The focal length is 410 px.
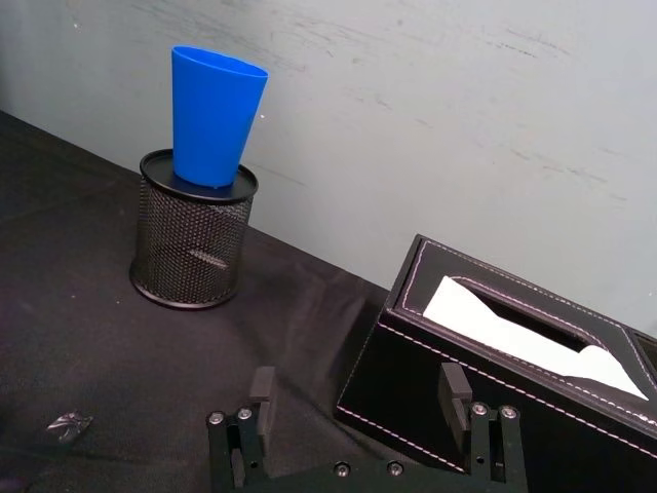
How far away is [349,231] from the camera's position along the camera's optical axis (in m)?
0.758

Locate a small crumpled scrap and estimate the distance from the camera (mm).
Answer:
(68, 421), 214 mm

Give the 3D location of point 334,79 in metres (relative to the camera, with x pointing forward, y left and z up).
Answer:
(0.656, -0.010, 0.273)

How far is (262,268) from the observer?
0.392 metres

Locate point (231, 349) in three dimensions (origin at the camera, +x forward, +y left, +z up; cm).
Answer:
(29.2, 7.0, -7.4)

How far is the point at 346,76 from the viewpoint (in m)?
0.649

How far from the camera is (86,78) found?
0.803m

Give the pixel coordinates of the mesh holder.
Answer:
[193, 241]

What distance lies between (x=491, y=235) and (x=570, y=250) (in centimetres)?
12.2

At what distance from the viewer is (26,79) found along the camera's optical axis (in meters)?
0.851

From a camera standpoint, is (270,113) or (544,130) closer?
(544,130)

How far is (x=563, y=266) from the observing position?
661mm

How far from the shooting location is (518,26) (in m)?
0.554

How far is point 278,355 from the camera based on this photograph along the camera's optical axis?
301 millimetres

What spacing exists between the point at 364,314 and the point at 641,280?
52.4 cm

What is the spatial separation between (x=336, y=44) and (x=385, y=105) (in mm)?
122

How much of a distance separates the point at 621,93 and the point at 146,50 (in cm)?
77.6

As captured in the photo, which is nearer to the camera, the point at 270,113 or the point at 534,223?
the point at 534,223

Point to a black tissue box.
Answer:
[513, 381]

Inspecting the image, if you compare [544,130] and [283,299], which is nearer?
[283,299]
